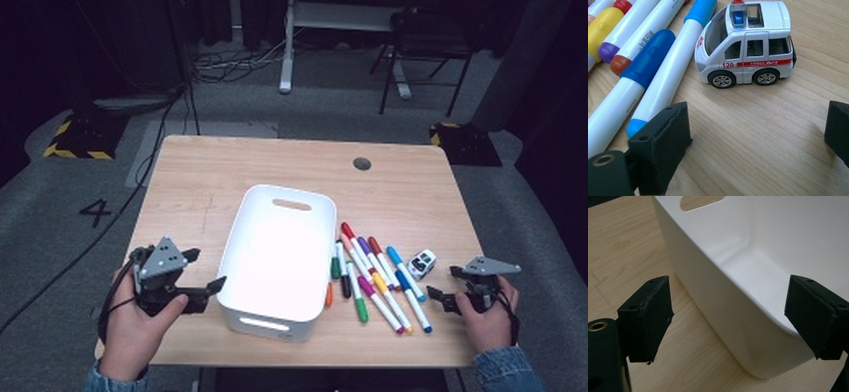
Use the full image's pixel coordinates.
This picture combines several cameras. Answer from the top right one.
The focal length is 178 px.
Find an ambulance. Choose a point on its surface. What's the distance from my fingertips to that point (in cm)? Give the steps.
Where the fingertips would meet: at (756, 108), depth ≈ 11.2 cm
Ambulance: at (747, 45), depth ≈ 9.5 cm
Forward = object depth - fingertip depth = 9.5 - 11.2 = -1.7 cm
Right of the fingertips ≈ -0.6 cm
Down from the fingertips ≈ -3.5 cm
Straight-line distance = sqrt(forward^2 + right^2 + down^2) = sqrt((-1.7)^2 + (-0.6)^2 + (-3.5)^2) = 3.9 cm
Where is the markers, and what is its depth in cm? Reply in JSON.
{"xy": [631, 61], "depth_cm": 11.5}
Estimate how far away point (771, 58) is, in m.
0.102
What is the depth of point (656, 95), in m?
0.104
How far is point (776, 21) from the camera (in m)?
0.095
